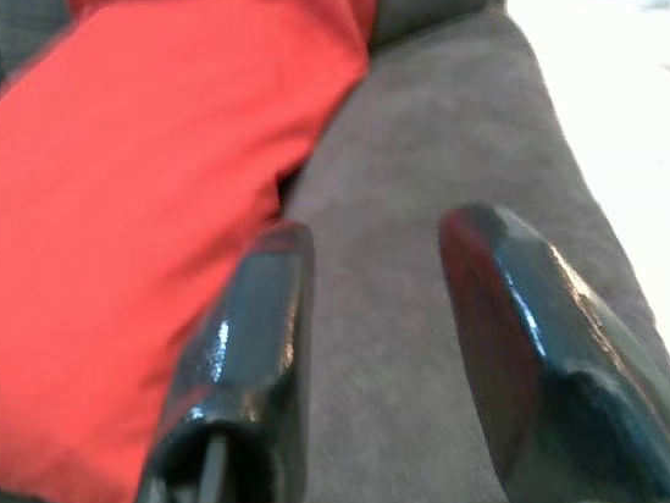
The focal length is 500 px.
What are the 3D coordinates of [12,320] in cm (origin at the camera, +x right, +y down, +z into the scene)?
(-19.2, 4.1, 28.5)

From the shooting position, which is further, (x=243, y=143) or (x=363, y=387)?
(x=243, y=143)

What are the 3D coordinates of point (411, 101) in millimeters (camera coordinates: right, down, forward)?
(71, -139, 468)

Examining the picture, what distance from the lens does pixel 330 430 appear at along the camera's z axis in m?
0.23

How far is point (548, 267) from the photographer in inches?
2.72

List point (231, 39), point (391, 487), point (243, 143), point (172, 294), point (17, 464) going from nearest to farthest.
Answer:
point (391, 487), point (17, 464), point (172, 294), point (243, 143), point (231, 39)

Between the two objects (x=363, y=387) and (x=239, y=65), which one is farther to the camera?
(x=239, y=65)

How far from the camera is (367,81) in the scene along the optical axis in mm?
534

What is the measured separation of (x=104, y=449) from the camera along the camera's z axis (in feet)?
0.86

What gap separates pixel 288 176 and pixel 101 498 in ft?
0.94

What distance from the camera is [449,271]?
94 millimetres

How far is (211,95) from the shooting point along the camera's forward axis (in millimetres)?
468

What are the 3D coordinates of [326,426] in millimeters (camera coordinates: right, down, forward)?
(-4, 84, 235)

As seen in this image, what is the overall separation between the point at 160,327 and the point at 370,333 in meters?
0.13

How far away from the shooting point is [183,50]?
505 millimetres

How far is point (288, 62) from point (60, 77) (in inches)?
8.96

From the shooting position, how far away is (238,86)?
48.5 cm

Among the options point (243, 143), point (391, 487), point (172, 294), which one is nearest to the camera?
point (391, 487)

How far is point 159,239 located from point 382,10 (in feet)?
1.29

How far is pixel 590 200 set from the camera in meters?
0.33

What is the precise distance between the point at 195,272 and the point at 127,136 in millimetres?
161

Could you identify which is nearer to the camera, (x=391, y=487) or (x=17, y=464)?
(x=391, y=487)

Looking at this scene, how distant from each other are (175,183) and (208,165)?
35 mm
